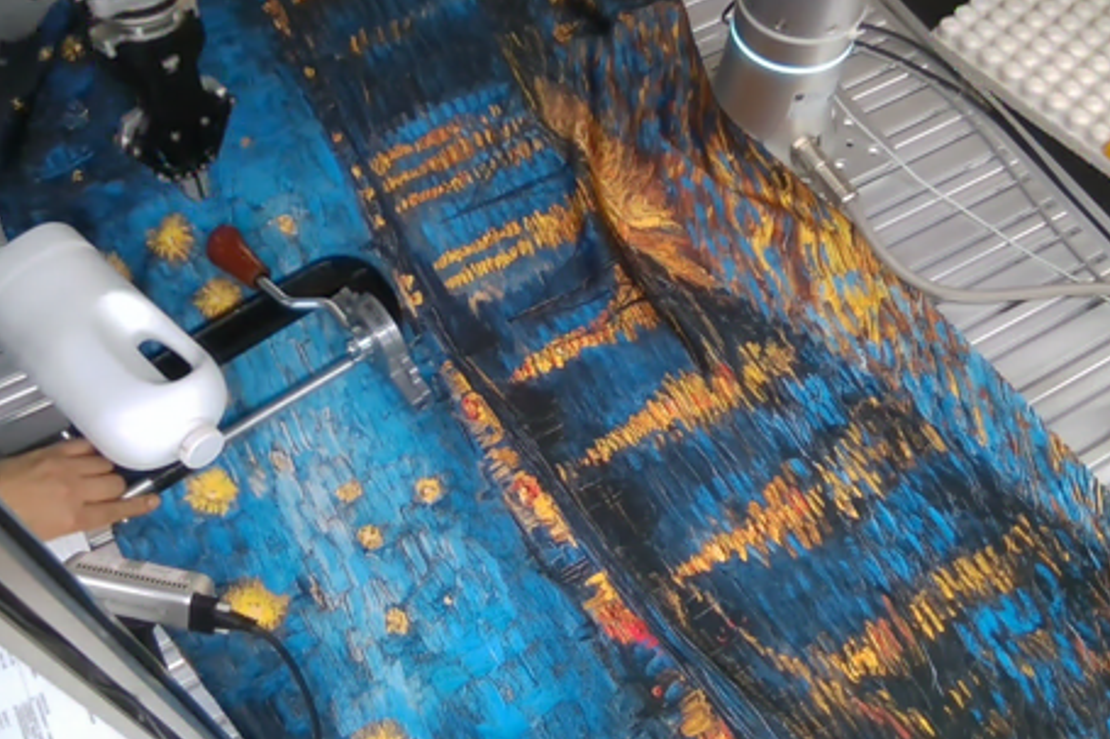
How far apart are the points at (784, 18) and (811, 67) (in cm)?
6.9
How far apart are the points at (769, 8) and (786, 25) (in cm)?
2.3
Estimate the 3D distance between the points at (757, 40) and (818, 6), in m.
0.08
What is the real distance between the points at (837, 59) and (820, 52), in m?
0.03
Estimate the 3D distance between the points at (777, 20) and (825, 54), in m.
0.07
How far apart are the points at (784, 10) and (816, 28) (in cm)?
3.5
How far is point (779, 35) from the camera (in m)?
1.07
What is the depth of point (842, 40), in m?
1.08
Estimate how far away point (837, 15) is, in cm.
104.2
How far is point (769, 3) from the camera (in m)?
1.05
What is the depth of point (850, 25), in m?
1.06
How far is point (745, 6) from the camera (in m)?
1.09
